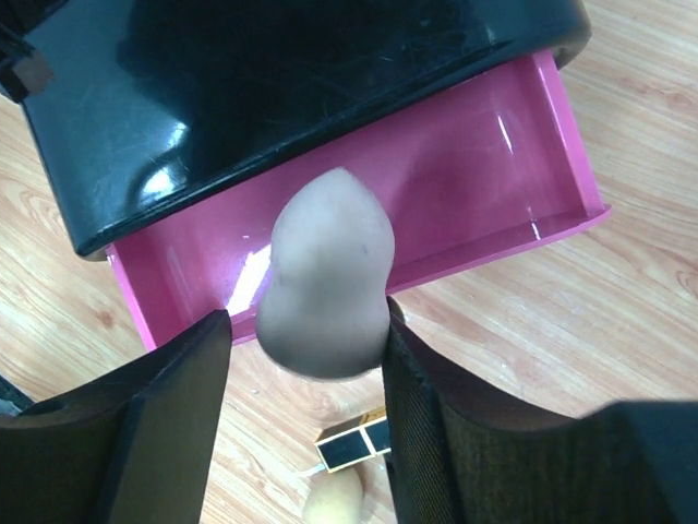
### The surface at x=209, y=328 and the surface at x=153, y=501: distance? A rough figure will do. Use a full sentence.
The surface at x=209, y=328 and the surface at x=153, y=501 are 5 centimeters apart.

### Can you tell if the case seen at x=354, y=442 is closer to the camera than the surface at x=153, y=501? (yes/no)
no

### Please determine how far apart the black box seen at x=298, y=76 and the surface at x=492, y=25 are. A rough figure will do. Use a full sentence.
The vector from the black box seen at x=298, y=76 to the surface at x=492, y=25 has a length of 5 centimeters.

### How far away does the beige egg-shaped sponge seen at x=324, y=278 sit from the point where this was shot? A rough figure will do. Use a full sentence.
The camera's distance to the beige egg-shaped sponge seen at x=324, y=278 comes out to 12 centimeters.

### Using depth, how far is the case seen at x=354, y=442 from the beige egg-shaped sponge seen at x=324, y=278? A rough figure will do. Use a full sentence.
In the real scene, the case seen at x=354, y=442 and the beige egg-shaped sponge seen at x=324, y=278 are separated by 23 centimeters, point to point.

### From this vantage point, how far off is the surface at x=327, y=250? A rough figure will do. Use a full sentence.
The camera sees the surface at x=327, y=250 at a depth of 12 centimeters.

### Can you tell how far the black box seen at x=298, y=76 is from the camera? A rough figure will do. Use a full sentence.
The camera's distance to the black box seen at x=298, y=76 comes out to 13 centimeters.

